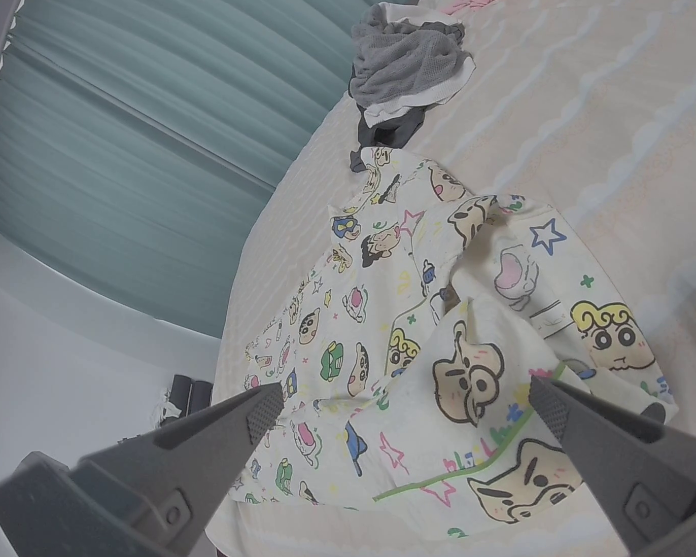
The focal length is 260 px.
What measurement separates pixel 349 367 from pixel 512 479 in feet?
0.654

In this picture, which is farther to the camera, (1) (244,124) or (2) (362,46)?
(1) (244,124)

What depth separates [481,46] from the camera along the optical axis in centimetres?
27.4

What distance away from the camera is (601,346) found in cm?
9.4

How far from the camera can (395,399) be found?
5.70 inches

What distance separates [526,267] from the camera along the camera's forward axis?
0.471 feet

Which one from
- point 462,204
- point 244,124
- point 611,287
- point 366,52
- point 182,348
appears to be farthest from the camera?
point 182,348

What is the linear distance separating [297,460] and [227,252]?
191.3cm

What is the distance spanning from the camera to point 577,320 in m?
0.108

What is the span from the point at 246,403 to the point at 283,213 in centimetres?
89.6

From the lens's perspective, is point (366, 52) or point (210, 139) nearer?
point (366, 52)

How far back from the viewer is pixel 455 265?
0.170m

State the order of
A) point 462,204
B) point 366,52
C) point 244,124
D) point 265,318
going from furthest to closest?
point 244,124, point 265,318, point 366,52, point 462,204

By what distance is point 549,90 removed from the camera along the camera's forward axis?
0.520ft

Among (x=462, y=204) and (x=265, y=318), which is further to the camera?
(x=265, y=318)

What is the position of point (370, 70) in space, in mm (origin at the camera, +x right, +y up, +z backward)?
(25, 365, -382)

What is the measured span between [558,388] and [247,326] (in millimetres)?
763

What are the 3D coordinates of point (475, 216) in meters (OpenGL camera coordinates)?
(0.084, 0.041, -0.157)

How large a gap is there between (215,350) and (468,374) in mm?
2673

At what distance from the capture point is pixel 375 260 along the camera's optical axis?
0.281 metres

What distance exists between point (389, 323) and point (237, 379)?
56.8cm

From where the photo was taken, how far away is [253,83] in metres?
1.186

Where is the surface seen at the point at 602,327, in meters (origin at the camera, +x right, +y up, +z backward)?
(0.128, -0.029, -0.095)
